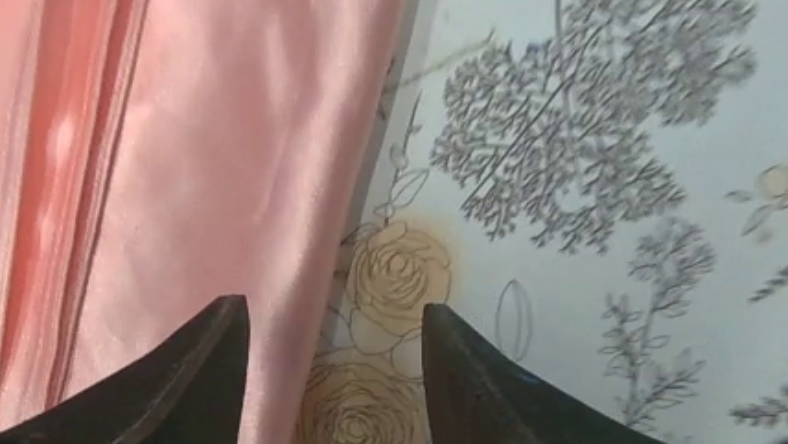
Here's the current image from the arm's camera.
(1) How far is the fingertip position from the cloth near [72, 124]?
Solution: 0.087 metres
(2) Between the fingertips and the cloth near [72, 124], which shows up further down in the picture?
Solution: the fingertips
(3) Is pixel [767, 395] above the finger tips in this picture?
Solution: no
